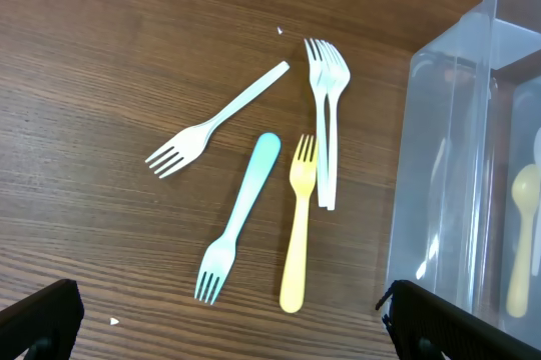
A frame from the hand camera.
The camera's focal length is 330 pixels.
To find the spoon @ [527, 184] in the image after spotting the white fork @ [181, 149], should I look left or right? right
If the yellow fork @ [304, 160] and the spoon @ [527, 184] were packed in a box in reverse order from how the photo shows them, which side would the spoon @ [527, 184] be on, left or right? left
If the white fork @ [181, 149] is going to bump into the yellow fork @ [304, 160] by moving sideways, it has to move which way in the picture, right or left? right
